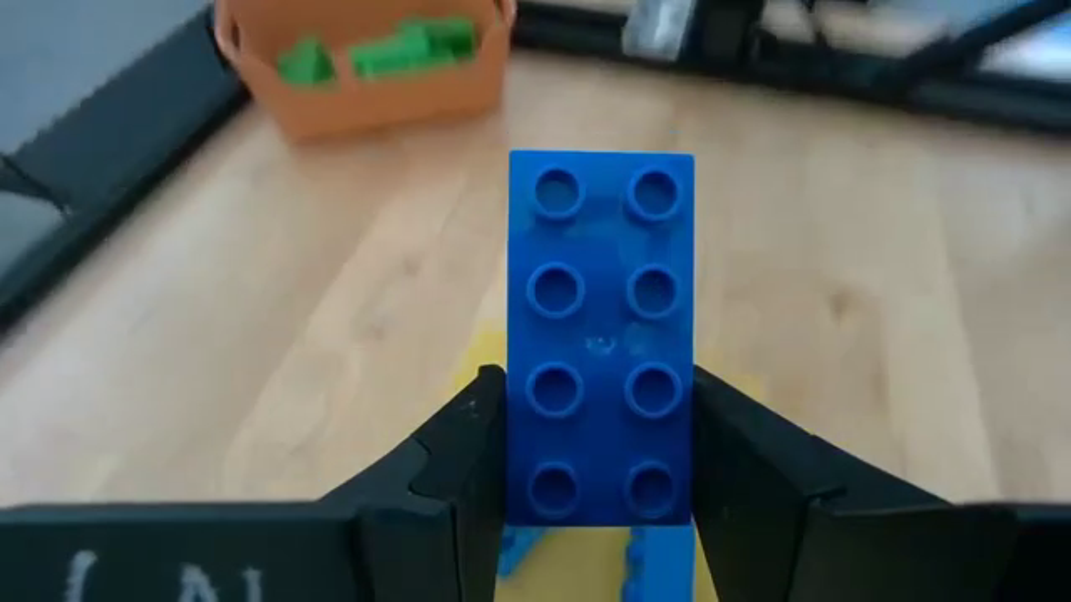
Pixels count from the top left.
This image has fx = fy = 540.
Estimate how far from the lens the green block located at <307, 69> is. Report lengths in inches. Return JSON.
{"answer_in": 16.4}
Estimate how far from the lens the blue block located at <599, 203> is. Report lengths in inches. Return JSON.
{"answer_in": 3.8}
What is the longest dimension of the blue block located at <599, 203>? Report lengths in inches. Return JSON.
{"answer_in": 2.5}
Can I get the width of the blue block located at <599, 203>? Report lengths in inches. Return JSON.
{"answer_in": 1.3}
What is the distance between the green block located at <307, 69> and the blue block located at <599, 203>, measured point to point? Report lengths in inches. Return JSON.
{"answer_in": 16.0}
